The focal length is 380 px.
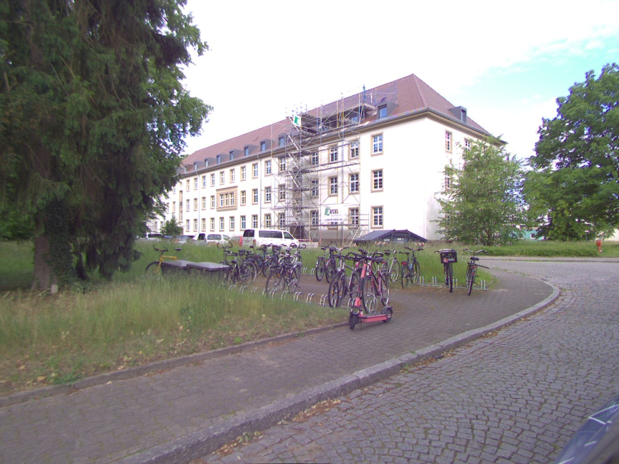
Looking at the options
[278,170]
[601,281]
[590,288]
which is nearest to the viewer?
[590,288]

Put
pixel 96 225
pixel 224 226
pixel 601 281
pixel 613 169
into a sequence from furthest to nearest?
1. pixel 224 226
2. pixel 613 169
3. pixel 601 281
4. pixel 96 225

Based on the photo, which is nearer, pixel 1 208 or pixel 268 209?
pixel 1 208

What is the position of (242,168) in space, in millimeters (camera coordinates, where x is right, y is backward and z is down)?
(-9787, -55483, -8890)

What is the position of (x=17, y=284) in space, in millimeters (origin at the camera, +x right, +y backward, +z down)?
(-7779, -9893, 1331)

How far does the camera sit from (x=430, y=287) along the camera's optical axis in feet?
35.6

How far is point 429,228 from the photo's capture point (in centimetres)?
3442

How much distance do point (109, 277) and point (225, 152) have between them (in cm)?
5793

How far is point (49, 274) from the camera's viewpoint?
8.13m

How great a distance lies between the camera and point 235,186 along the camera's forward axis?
56258mm

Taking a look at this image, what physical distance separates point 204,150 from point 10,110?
75.2 metres

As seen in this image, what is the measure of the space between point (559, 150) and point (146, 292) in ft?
154

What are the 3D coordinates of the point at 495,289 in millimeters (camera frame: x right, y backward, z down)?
(5055, -10738, 1506)

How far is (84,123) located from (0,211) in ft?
6.37

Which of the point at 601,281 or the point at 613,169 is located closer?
the point at 601,281

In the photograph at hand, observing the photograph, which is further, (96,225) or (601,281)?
(601,281)

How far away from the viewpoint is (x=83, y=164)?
22.9 ft

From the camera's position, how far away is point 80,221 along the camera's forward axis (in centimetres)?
823

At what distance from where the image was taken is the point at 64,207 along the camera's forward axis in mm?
8648

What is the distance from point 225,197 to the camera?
58.7 m

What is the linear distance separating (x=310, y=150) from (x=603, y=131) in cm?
2962

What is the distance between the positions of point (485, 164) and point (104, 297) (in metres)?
30.7

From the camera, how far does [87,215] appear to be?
9939 millimetres
